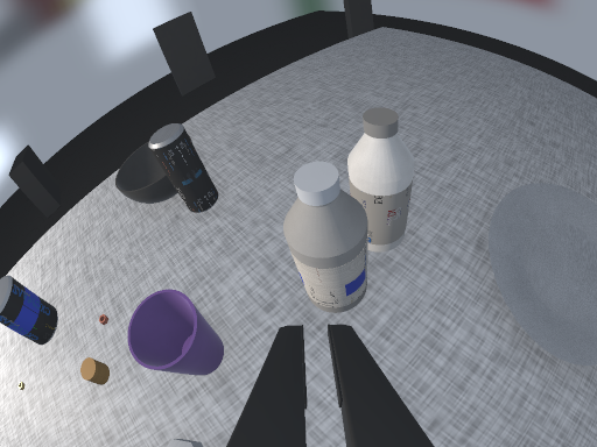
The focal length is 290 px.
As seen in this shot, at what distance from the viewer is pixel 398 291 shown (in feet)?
0.95

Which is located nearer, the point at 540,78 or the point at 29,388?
the point at 29,388

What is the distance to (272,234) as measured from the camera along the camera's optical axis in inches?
14.63

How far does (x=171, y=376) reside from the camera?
0.27 m

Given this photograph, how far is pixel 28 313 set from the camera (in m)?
0.28

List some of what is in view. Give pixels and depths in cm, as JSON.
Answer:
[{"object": "bottle", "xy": [328, 239], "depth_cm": 20.1}, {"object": "can", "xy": [183, 167], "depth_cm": 35.5}, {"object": "cylinder", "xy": [95, 371], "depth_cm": 25.7}, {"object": "bowl", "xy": [142, 175], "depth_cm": 48.7}, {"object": "cup", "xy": [170, 335], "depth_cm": 27.5}]

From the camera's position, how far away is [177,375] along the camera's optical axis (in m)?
0.27

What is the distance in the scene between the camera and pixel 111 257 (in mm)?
405

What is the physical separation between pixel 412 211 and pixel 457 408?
0.24 m

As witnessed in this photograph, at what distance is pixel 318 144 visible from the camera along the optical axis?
472mm

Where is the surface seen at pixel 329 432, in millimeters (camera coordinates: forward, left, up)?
(215, -28, -189)

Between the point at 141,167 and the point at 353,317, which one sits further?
the point at 141,167

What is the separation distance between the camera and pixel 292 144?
48.6 centimetres

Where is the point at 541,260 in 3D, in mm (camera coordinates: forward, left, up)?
(262, -292, -44)

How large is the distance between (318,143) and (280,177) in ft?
0.31

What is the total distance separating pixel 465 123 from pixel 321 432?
518 mm

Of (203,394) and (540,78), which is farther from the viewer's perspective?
(540,78)

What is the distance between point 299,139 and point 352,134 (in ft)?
0.31
